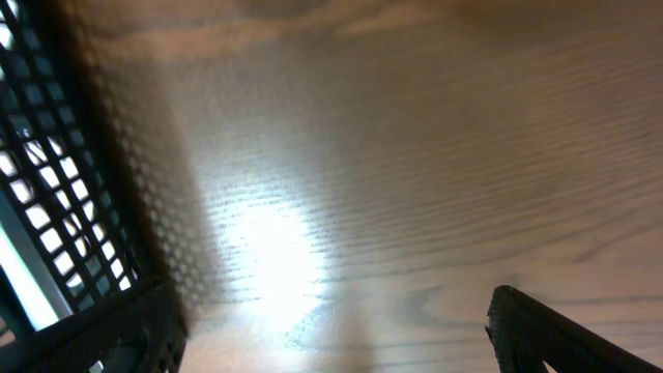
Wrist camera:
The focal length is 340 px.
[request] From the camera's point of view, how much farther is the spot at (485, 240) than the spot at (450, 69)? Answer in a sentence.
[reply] Measured from the camera, the spot at (485, 240) sits behind the spot at (450, 69) by 4.1 cm.
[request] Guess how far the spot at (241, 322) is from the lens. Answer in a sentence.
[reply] The range from the camera to the spot at (241, 322) is 25.5 cm.
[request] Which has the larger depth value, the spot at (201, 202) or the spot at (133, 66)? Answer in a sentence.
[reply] Of the spot at (201, 202) and the spot at (133, 66), the one sitting further away is the spot at (201, 202).
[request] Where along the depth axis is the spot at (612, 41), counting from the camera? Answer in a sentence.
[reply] The distance between the lens and the spot at (612, 41) is 18.7 cm.
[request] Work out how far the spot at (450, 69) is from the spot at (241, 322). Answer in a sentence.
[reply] In the real scene, the spot at (450, 69) and the spot at (241, 322) are separated by 22.7 cm, point to point.
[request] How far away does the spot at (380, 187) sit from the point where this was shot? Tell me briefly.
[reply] The spot at (380, 187) is at a depth of 21.7 cm.
